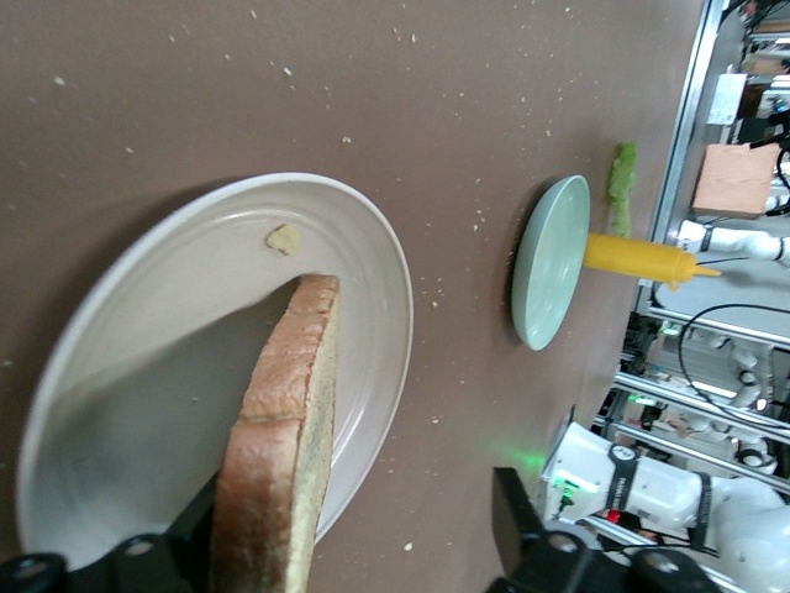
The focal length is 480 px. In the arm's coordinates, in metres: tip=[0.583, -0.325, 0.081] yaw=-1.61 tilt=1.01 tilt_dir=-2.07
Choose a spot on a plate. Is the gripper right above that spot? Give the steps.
Plate: at (141, 389)
Where the gripper would land: (220, 399)
Error right in the image: about -0.029 m
Error up in the image: about 0.025 m
Image right, in the arm's axes = (cos(yaw), sin(yaw)) = (cos(-1.61), sin(-1.61)) = (-0.039, -0.999)
Image up, in the arm's axes = (-sin(yaw), cos(yaw)) = (0.999, -0.039)
Move = error right * image right + error up * image up = -0.029 * (-0.039, -0.999) + 0.025 * (0.999, -0.039) = (0.026, 0.028) m
Goal = tip + move = (0.583, -0.325) + (0.026, 0.028) = (0.609, -0.297) m
Length of the move = sqrt(0.026^2 + 0.028^2) = 0.038 m
Lined up (within 0.02 m)? 0.038 >= 0.02, so no
